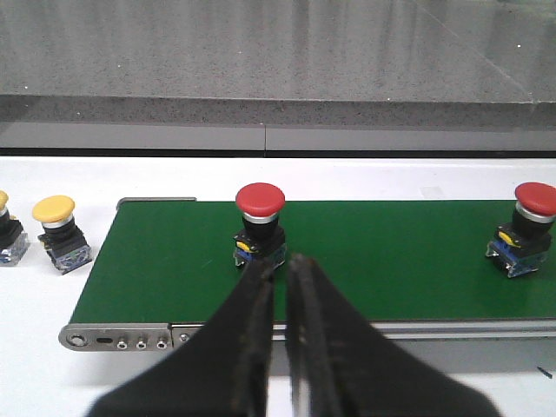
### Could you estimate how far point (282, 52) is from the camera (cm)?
Maybe 74 cm.

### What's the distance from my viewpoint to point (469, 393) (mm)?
The depth is 60 mm.

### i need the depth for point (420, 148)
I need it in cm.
Around 65 cm.

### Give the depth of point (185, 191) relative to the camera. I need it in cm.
The depth is 57 cm.

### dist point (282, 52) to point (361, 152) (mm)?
They're about 233 mm apart.

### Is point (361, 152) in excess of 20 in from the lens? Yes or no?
yes

